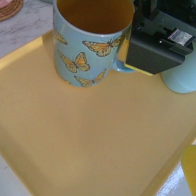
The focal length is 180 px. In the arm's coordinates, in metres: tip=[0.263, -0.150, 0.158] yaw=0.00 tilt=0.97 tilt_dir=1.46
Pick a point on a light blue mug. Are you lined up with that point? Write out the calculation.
Light blue mug: pixel (191, 74)
Spot straight below the gripper: (69, 171)
Gap right in the image ≈ 0.151 m
Gap up in the image ≈ 0.121 m
Image right, in the arm's axes = (cos(yaw), sin(yaw)) = (cos(0.00), sin(0.00)) = (1.000, 0.000)
Image up, in the arm's axes = (-sin(yaw), cos(yaw)) = (0.000, 1.000)
Move = gap right × image right + gap up × image up = 0.151 × (1.000, 0.000) + 0.121 × (0.000, 1.000) = (0.151, 0.121) m
Target = tip + move = (0.263, -0.150) + (0.151, 0.121) = (0.414, -0.029) m
Distance to move = √(0.151² + 0.121²) = 0.193 m
Lined up (within 0.02 m)? 0.193 ≥ 0.02, so no
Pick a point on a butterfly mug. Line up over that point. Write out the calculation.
Butterfly mug: pixel (79, 60)
Spot straight below the gripper: (69, 171)
Gap right in the image ≈ -0.001 m
Gap up in the image ≈ 0.113 m
Image right, in the arm's axes = (cos(yaw), sin(yaw)) = (cos(0.00), sin(0.00)) = (1.000, 0.000)
Image up, in the arm's axes = (-sin(yaw), cos(yaw)) = (0.000, 1.000)
Move = gap right × image right + gap up × image up = -0.001 × (1.000, 0.000) + 0.113 × (0.000, 1.000) = (-0.001, 0.113) m
Target = tip + move = (0.263, -0.150) + (-0.001, 0.113) = (0.262, -0.037) m
Distance to move = √((-0.001)² + 0.113²) = 0.113 m
Lined up before moving (within 0.02 m)? 0.113 ≥ 0.02, so no
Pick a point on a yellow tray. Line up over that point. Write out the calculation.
Yellow tray: pixel (79, 144)
Spot straight below the gripper: (69, 171)
Gap right in the image ≈ 0.010 m
Gap up in the image ≈ 0.032 m
Image right, in the arm's axes = (cos(yaw), sin(yaw)) = (cos(0.00), sin(0.00)) = (1.000, 0.000)
Image up, in the arm's axes = (-sin(yaw), cos(yaw)) = (0.000, 1.000)
Move = gap right × image right + gap up × image up = 0.010 × (1.000, 0.000) + 0.032 × (0.000, 1.000) = (0.010, 0.032) m
Target = tip + move = (0.263, -0.150) + (0.010, 0.032) = (0.273, -0.118) m
Distance to move = √(0.010² + 0.032²) = 0.034 m
Lined up before moving (within 0.02 m)? 0.034 ≥ 0.02, so no
